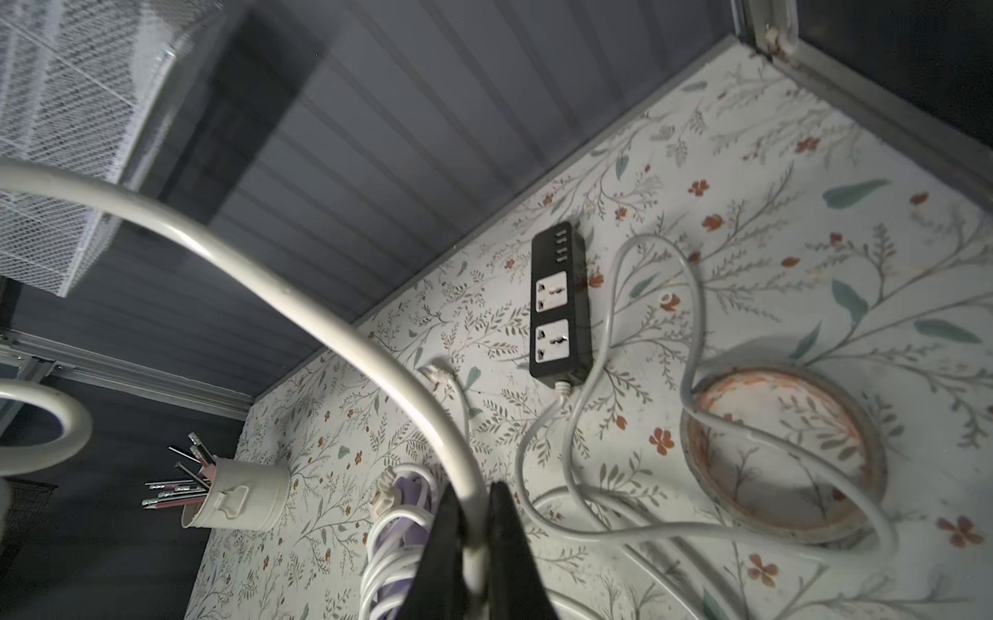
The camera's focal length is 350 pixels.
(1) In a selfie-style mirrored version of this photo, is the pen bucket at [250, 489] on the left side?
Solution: No
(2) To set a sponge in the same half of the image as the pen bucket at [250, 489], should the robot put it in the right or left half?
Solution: Left
